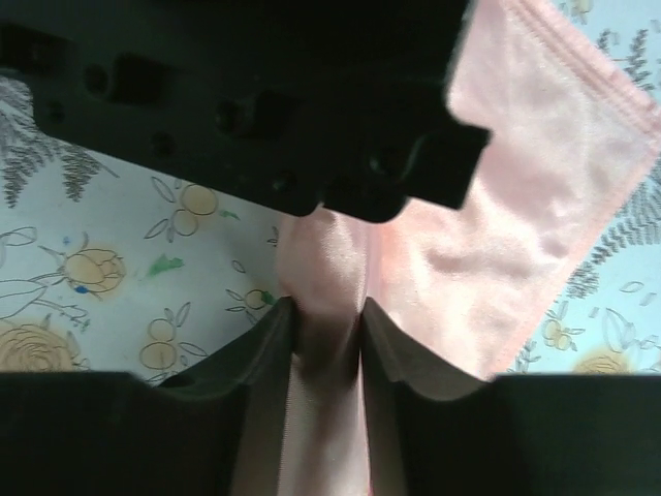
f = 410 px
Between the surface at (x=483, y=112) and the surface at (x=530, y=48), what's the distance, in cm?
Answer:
around 3 centimetres
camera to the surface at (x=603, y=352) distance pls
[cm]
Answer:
around 20 centimetres
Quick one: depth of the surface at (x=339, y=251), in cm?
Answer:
around 13 centimetres
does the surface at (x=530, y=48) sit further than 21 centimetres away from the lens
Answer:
no
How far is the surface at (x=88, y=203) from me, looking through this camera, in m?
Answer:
around 0.14 metres
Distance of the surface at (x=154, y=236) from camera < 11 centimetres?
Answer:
no
